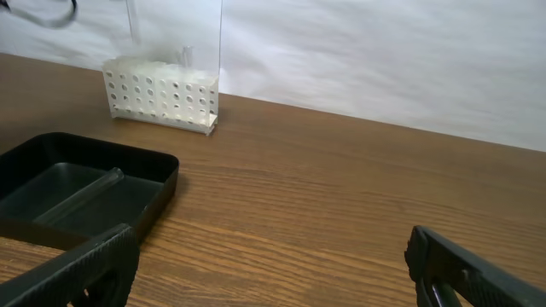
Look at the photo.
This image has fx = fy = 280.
Q: Estimate how far the point at (413,89) lies from the point at (347,110) in the physical scene.
(A) 0.041 metres
(B) 0.139 metres
(C) 0.075 metres
A: B
Q: How far do you reckon the point at (31,231) is from the point at (43,154)?
(A) 0.224 metres
(B) 0.131 metres
A: B
Q: In this picture, how far from the camera is the point at (148,37)?
(A) 0.368 metres
(B) 0.593 metres
A: B
Q: Guess how far the point at (43,154) is from the lens.
(A) 0.351 metres
(B) 0.689 metres
A: A
